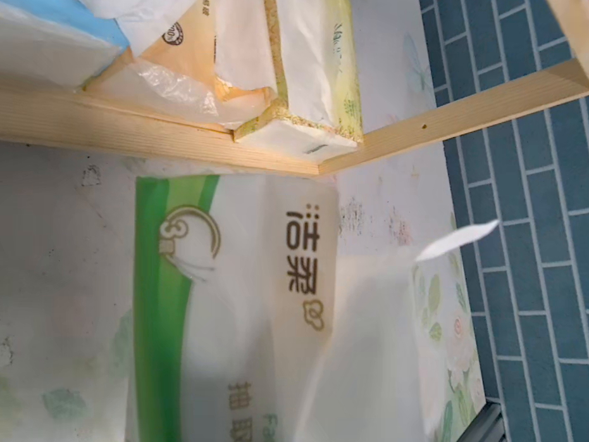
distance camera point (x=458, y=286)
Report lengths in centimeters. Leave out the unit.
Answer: 62
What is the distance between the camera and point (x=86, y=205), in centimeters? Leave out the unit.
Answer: 22
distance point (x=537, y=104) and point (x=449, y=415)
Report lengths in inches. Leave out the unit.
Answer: 16
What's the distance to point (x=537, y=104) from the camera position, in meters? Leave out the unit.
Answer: 0.24
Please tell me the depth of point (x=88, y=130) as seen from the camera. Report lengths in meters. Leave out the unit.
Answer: 0.21
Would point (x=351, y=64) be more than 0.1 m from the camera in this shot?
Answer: yes
